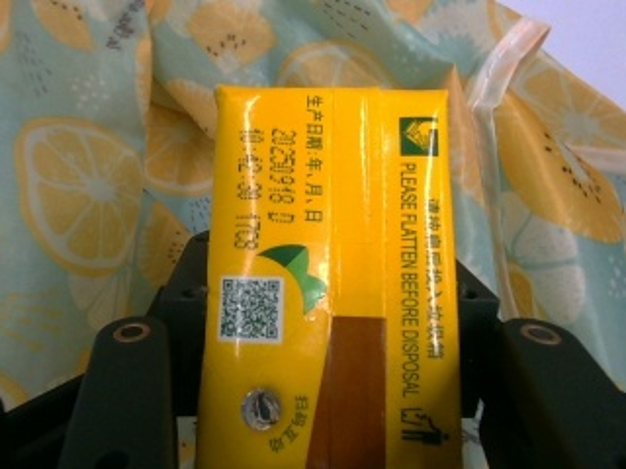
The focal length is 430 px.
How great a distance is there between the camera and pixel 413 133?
3.23 inches

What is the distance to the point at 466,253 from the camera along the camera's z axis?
0.358ft

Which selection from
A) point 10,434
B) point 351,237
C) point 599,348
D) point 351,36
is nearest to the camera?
point 10,434

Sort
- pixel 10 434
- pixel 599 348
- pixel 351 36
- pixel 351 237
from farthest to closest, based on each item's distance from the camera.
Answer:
1. pixel 351 36
2. pixel 599 348
3. pixel 351 237
4. pixel 10 434

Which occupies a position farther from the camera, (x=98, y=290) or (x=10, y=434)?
(x=98, y=290)

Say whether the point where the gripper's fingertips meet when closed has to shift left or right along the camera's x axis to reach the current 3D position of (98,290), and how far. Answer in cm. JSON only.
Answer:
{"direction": "left", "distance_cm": 6.0}

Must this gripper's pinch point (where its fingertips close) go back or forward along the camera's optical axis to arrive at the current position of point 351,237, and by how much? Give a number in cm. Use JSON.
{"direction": "back", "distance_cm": 3.6}

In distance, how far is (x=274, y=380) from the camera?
0.235 ft

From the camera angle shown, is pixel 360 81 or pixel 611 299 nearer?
pixel 611 299

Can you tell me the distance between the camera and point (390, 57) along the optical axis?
0.122 metres

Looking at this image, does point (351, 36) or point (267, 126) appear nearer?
point (267, 126)

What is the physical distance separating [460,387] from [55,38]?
0.459 ft

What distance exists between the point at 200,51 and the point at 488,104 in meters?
0.091

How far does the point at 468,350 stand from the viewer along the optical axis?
8.2cm

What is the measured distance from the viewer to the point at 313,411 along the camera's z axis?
71 millimetres

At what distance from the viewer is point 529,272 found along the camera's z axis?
108 mm

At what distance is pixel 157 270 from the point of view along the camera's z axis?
5.84 inches

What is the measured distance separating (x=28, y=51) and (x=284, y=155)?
0.084 m

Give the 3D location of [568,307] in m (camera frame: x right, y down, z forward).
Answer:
(0.058, 0.017, 0.103)

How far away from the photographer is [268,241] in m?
0.076

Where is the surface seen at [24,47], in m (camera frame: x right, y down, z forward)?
(-0.077, -0.050, 0.106)

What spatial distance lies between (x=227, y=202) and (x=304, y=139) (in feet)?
0.061

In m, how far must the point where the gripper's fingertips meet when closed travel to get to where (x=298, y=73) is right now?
0.064

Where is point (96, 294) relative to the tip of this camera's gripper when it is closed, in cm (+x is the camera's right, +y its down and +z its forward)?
(-6.0, 0.9, 0.1)

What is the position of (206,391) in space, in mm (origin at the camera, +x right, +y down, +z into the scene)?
(-18, 27, 71)

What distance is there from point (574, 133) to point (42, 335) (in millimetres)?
164

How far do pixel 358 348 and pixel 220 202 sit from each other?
36mm
